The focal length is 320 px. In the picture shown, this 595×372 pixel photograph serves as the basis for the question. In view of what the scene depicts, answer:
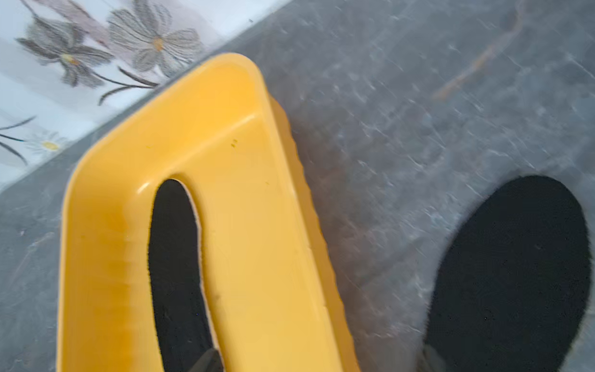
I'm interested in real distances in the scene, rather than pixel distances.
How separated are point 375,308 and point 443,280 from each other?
5.2 centimetres

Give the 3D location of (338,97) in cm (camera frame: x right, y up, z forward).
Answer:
(3.9, 7.6, 29.7)

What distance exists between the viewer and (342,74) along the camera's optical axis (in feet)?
0.99

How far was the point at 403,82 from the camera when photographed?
0.27 meters

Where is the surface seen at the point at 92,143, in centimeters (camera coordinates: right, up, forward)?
(-29.5, 5.8, 48.7)

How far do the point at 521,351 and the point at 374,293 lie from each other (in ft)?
0.31

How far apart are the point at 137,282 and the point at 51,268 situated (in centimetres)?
21.6

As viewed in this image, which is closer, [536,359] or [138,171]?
[536,359]

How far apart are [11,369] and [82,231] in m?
0.29

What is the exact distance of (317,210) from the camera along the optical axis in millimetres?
277

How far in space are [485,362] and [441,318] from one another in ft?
0.11

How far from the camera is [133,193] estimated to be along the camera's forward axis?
1.221 feet

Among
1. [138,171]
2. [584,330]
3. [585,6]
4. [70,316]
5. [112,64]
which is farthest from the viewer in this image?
[112,64]

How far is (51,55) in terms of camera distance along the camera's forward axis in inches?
16.31

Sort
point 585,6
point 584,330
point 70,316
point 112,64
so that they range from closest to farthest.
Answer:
point 584,330 → point 585,6 → point 70,316 → point 112,64

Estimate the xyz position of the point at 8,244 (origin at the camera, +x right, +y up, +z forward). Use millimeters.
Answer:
(-466, -88, 551)

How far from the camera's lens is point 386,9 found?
11.59 inches

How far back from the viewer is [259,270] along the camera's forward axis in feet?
0.94

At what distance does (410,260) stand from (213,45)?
1.153 feet

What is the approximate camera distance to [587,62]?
0.21 m

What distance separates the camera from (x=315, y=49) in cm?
32.4

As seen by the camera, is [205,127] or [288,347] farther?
[205,127]

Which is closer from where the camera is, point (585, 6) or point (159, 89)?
point (585, 6)
